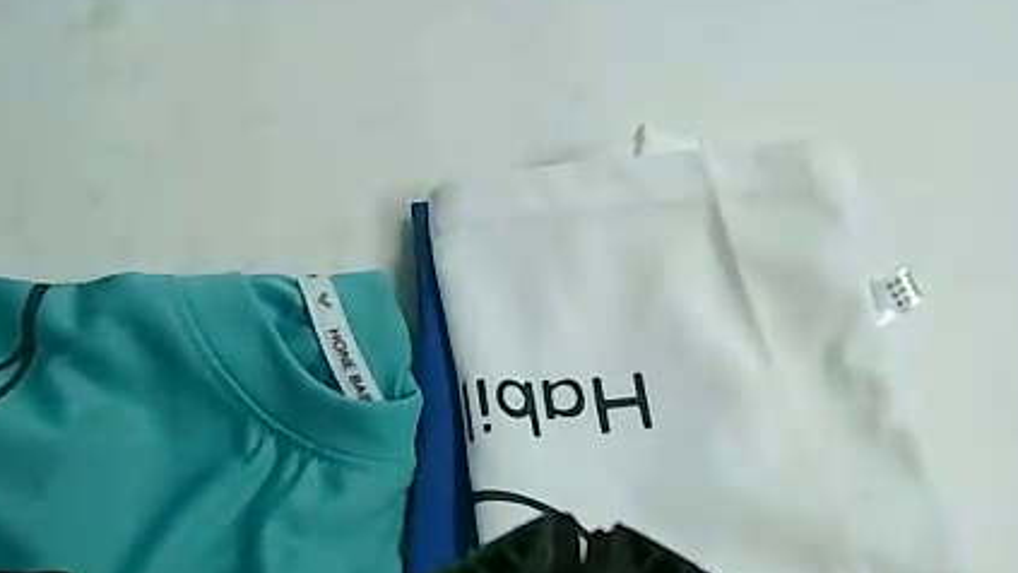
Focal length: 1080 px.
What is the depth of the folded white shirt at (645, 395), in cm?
34.0
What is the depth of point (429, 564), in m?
0.32
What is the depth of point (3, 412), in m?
0.30
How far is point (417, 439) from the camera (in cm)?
33.1
